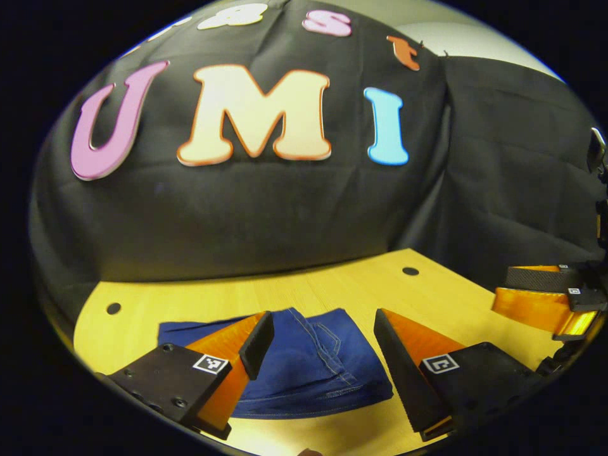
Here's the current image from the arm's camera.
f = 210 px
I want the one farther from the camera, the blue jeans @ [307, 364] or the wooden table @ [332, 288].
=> wooden table
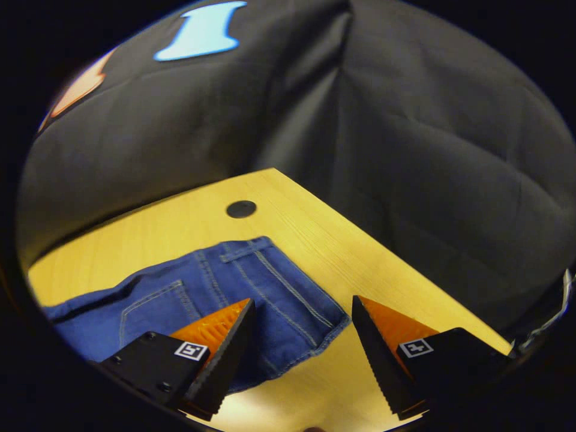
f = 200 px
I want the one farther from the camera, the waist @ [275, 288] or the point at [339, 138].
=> point at [339, 138]
